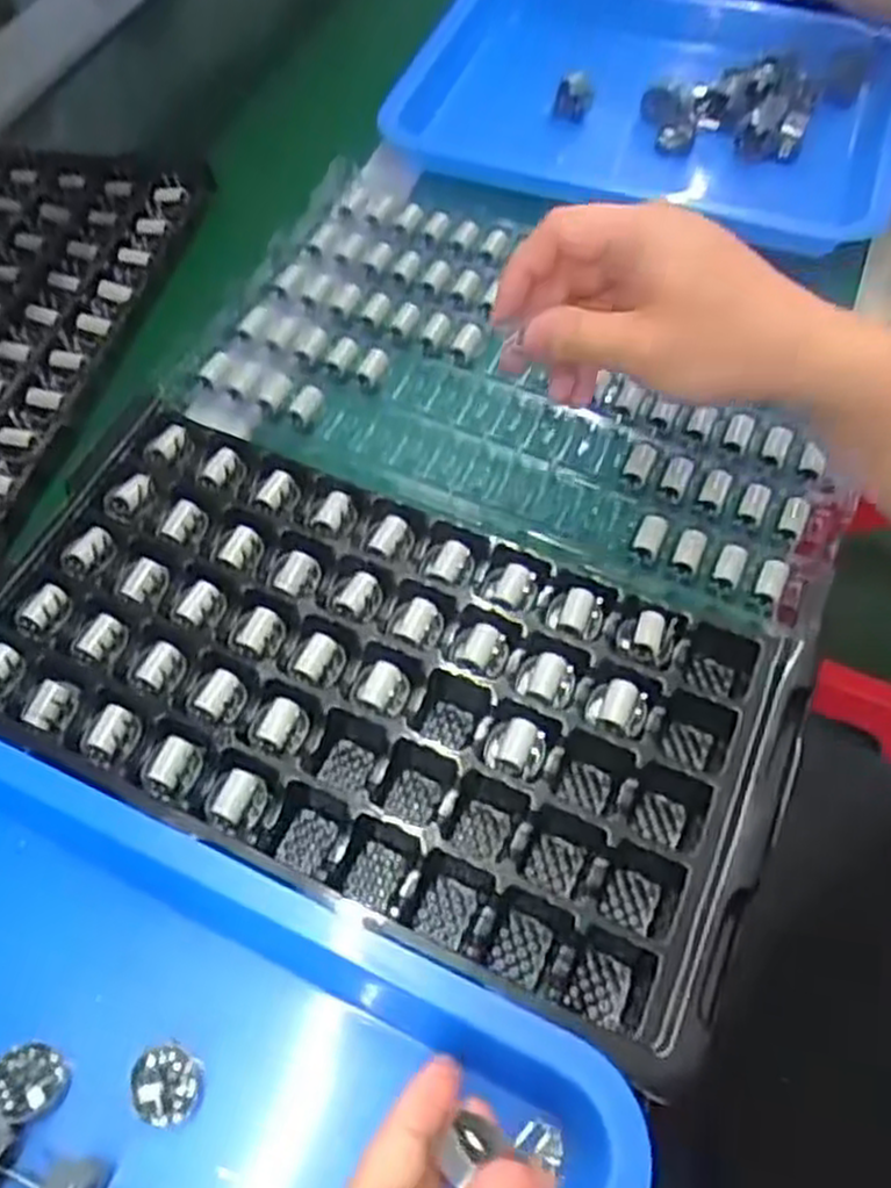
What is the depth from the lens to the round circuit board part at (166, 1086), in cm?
33.4
